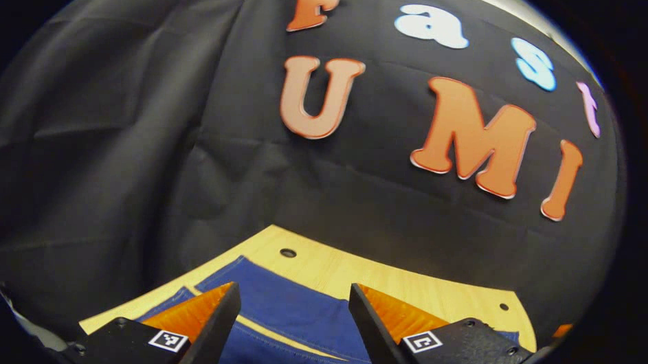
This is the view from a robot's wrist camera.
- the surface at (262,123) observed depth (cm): 79.9
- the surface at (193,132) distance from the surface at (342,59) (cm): 67.0
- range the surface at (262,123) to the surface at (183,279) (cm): 66.7
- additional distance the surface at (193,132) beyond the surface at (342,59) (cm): 14.4
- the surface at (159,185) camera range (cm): 69.3
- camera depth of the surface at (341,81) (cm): 66.3
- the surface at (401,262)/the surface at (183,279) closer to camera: surface at (183,279)
